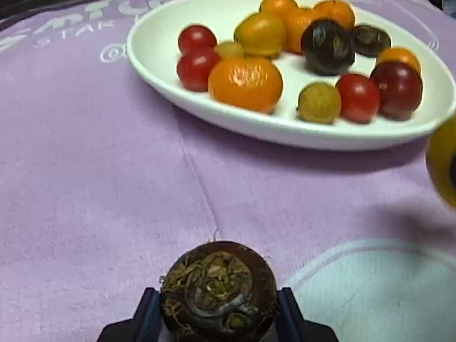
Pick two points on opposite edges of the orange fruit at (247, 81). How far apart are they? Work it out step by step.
True size ≈ 4.1 cm
Endpoints: (210, 72), (282, 90)
Size in the image = √((282 − 210)² + (90 − 72)²) = 74 px
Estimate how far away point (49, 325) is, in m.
0.120
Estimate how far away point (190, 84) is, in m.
0.199
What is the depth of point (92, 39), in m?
0.267
